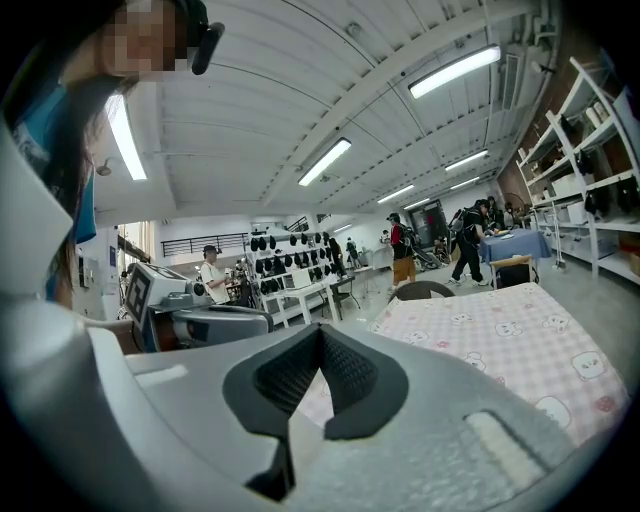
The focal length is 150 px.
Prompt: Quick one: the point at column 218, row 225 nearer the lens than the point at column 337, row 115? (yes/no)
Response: No

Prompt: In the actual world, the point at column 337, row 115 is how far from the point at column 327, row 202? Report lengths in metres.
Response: 3.2m

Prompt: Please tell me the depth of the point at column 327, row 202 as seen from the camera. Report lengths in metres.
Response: 4.7m

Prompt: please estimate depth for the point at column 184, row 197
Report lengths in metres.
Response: 2.4m

